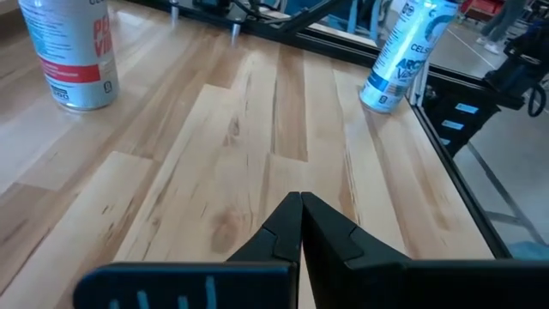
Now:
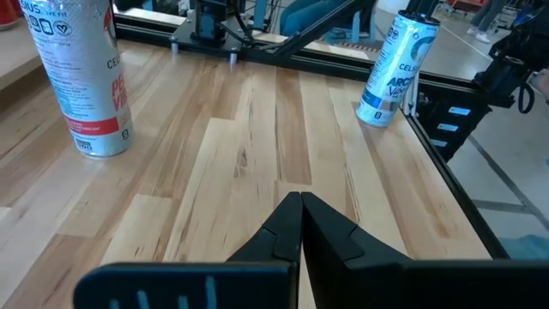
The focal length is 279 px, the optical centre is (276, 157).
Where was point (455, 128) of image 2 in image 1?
[460, 126]
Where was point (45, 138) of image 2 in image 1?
[19, 84]
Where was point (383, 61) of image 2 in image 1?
[395, 40]
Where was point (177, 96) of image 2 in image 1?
[172, 59]
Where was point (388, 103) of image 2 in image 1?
[394, 87]
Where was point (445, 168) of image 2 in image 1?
[449, 161]
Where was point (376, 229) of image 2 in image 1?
[371, 213]
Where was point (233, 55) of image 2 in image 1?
[237, 26]
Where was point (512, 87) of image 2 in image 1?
[524, 88]
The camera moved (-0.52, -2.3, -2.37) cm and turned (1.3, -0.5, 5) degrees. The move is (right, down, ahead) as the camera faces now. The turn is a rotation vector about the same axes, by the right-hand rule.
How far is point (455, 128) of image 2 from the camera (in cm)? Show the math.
Same point in image 1: (460, 126)
Lens distortion: small
Without the rotation = (460, 126) rotated by (-1.3, 0.5, -5) degrees = (460, 116)
Parallax in y = 116 − 128 = -12 px
Pixels from centre = 116 − 157 = -41 px
Depth = (focal length × move down − pixels from centre × move ahead) / parallax = (279 × (-2.3) − (-41) × (-2.37)) / (-12) = (-641.7 − 97.17) / (-12) = -738.87 / (-12) = 61.6 cm
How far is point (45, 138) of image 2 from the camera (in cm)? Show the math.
Same point in image 1: (19, 84)
Lens distortion: small
Without the rotation = (19, 84) rotated by (-1.3, 0.5, -5) degrees = (20, 113)
Parallax in x = 20 − 45 = -25 px
Pixels from centre = 20 − 276 = -256 px
Depth = (focal length × move right − pixels from centre × move ahead) / parallax = (279 × (-0.52) − (-256) × (-2.37)) / (-25) = (-145.08 − 606.72) / (-25) = -751.8 / (-25) = 30.1 cm
